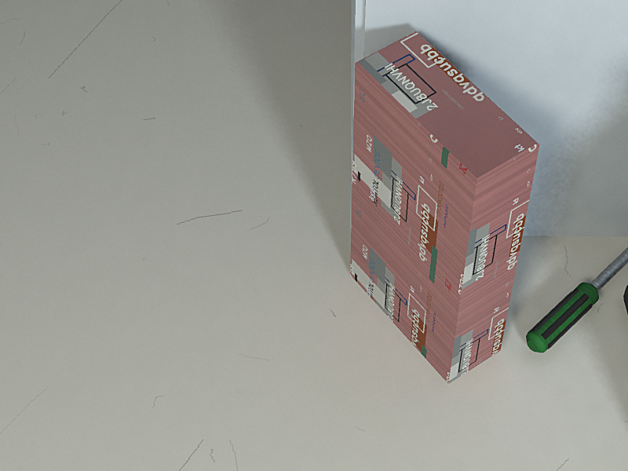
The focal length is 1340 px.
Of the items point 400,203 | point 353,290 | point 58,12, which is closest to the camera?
point 400,203

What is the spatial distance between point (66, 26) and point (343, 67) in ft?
0.625

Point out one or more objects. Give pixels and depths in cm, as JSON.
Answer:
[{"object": "screwdriver", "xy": [571, 308], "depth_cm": 74.4}]

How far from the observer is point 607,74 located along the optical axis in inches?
26.98

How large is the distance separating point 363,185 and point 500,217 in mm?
94

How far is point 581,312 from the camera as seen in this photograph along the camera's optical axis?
2.454 ft

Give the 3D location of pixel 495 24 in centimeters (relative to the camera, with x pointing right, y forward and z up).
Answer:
(8.9, 65.9, 10.4)

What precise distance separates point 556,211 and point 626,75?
4.48 inches

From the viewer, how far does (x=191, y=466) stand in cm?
70.3

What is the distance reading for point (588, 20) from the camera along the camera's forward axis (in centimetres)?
65.6

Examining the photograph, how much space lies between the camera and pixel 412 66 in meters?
0.636

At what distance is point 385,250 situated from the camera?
0.715m

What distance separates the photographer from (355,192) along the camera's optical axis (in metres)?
0.712

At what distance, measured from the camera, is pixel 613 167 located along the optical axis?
0.743m

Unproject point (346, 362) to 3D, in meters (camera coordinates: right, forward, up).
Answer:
(0.018, 0.741, -0.070)

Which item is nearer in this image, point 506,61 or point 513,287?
point 506,61

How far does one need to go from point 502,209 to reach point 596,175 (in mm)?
141

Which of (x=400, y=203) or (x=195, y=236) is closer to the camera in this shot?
(x=400, y=203)
